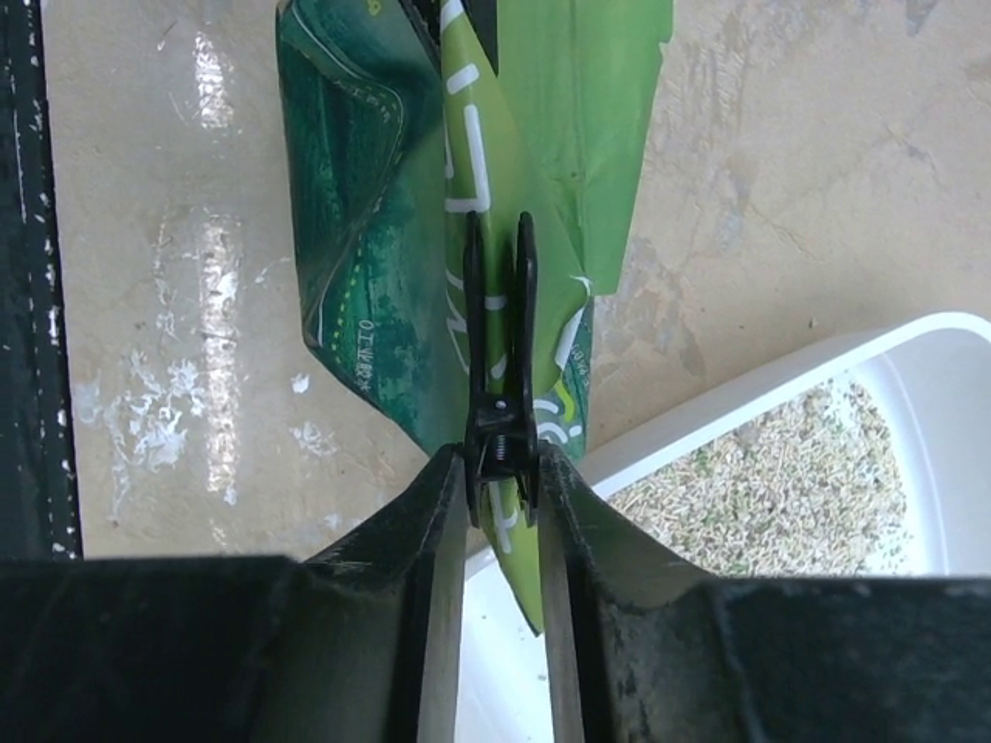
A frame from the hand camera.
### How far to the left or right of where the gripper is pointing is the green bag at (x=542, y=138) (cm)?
Right: 1.2 cm.

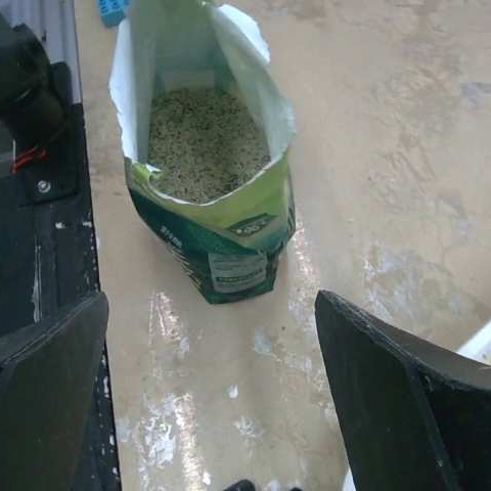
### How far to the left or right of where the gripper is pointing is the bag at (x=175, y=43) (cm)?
Left: 1.9 cm.

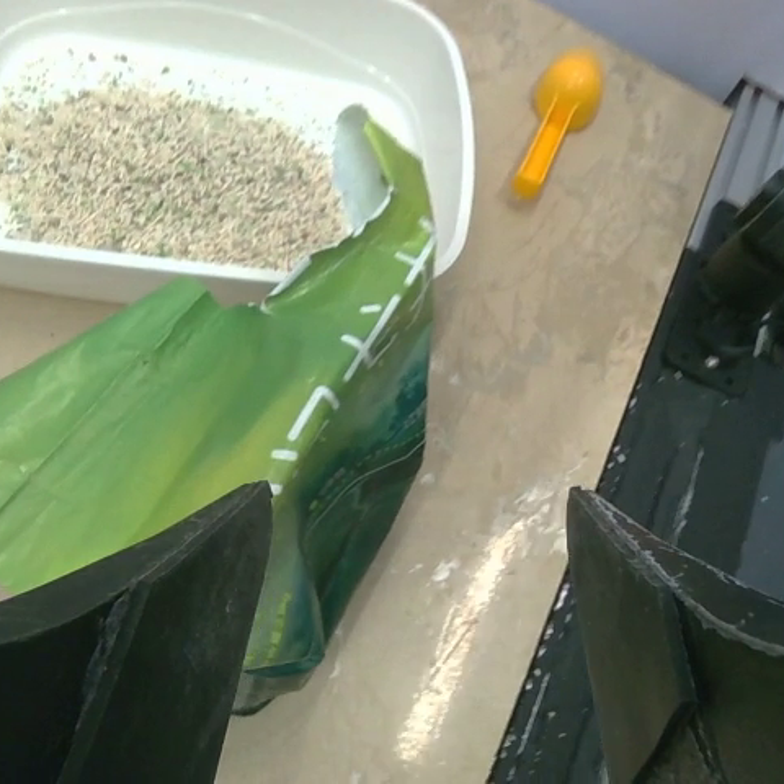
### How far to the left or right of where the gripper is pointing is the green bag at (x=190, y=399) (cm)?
Left: 8.3 cm.

